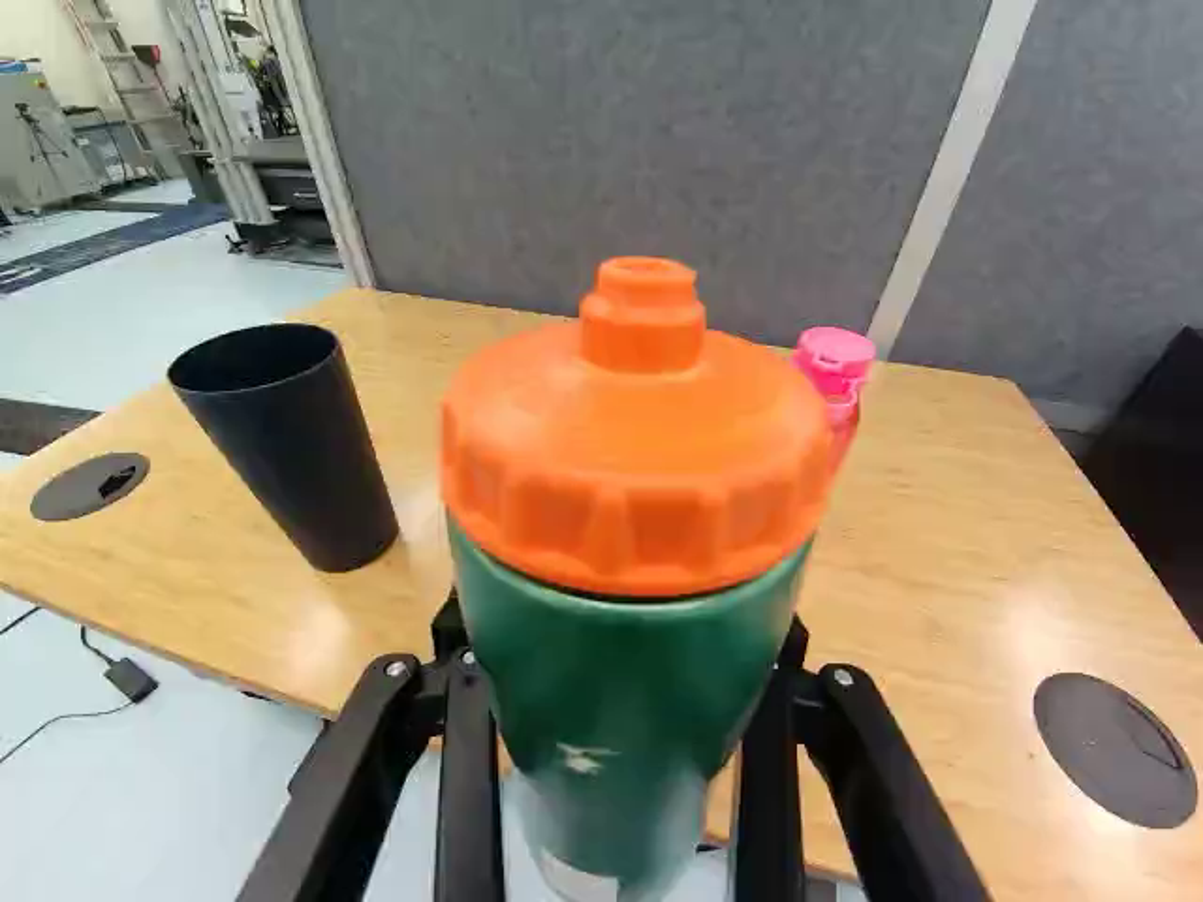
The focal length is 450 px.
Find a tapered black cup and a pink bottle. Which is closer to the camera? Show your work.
Tapered black cup: at (269, 389), depth ≈ 24.3 cm
Pink bottle: at (833, 356), depth ≈ 28.4 cm
Compare the depths: 24.3 < 28.4
Closer to the camera: tapered black cup
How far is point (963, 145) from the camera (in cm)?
50.3
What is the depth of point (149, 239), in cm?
333.4
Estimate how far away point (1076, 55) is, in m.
0.431
